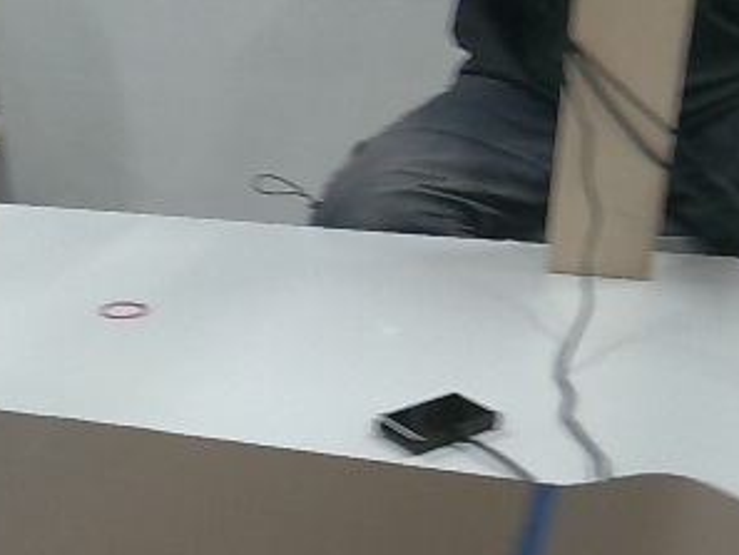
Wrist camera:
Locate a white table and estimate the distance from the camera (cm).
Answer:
(237, 319), 87 centimeters
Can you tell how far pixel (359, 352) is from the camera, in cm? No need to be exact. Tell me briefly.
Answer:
In camera coordinates, pixel (359, 352) has a depth of 82 centimeters.
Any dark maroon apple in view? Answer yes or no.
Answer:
No
